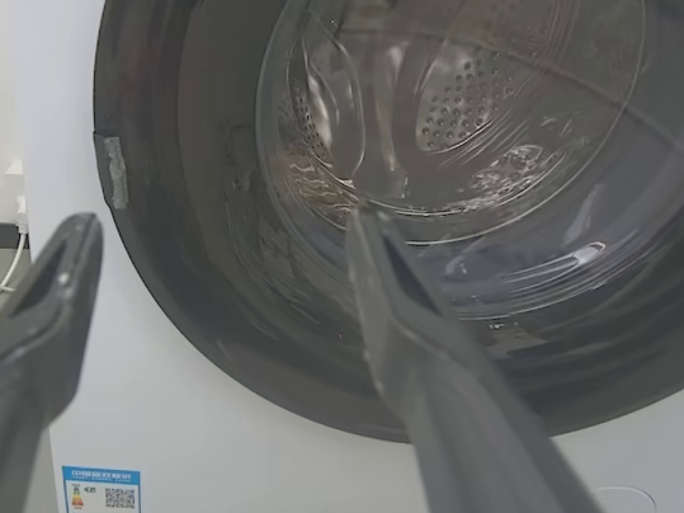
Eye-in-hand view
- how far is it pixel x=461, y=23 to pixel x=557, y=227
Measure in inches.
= 6.8
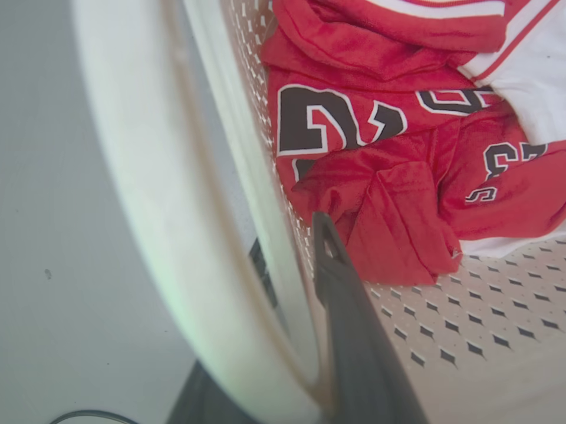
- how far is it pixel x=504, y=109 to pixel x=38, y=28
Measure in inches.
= 22.8
